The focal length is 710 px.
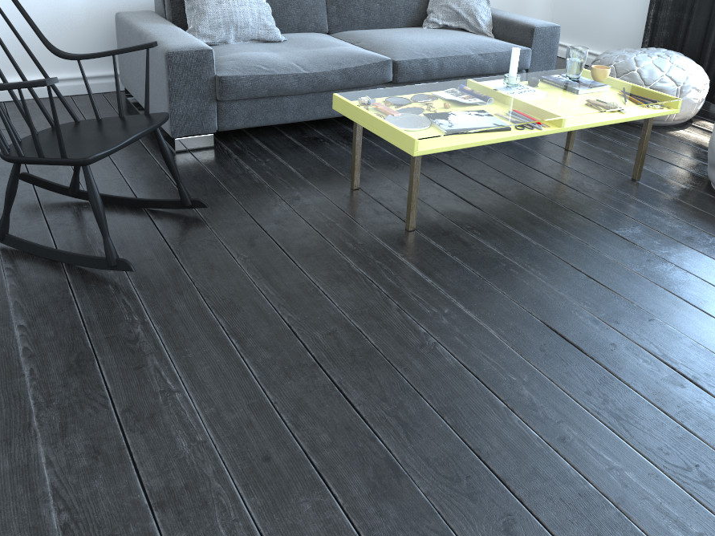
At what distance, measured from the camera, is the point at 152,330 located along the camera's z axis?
2032mm

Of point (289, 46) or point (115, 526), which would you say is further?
point (289, 46)

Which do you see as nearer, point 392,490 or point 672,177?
point 392,490

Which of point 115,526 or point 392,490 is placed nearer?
point 115,526

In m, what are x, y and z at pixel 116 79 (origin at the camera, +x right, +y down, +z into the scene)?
(-0.87, -0.68, 2.49)

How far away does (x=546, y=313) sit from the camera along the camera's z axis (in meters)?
2.21

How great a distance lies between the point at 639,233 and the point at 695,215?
359mm

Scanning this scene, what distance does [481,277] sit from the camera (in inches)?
94.0

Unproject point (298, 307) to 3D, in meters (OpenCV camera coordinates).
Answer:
(-0.18, 0.12, 2.17)

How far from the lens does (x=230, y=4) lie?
3479mm

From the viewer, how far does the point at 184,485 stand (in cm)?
156

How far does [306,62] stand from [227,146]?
0.58 meters

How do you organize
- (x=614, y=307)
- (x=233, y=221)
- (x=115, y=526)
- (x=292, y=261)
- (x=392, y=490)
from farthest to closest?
1. (x=233, y=221)
2. (x=292, y=261)
3. (x=614, y=307)
4. (x=392, y=490)
5. (x=115, y=526)

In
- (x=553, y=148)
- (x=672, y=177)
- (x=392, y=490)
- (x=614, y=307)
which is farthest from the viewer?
(x=553, y=148)

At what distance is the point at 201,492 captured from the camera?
1548 millimetres

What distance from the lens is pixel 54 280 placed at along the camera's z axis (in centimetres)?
224

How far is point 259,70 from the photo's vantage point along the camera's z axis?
326 cm

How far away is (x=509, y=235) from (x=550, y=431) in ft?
3.43

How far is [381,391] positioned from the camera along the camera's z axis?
1856 mm

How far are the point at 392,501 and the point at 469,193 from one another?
170 cm

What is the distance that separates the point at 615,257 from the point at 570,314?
19.1 inches

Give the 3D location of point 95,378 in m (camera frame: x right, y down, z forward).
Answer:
(-0.67, 0.28, 1.85)

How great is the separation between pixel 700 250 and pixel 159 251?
6.45 feet
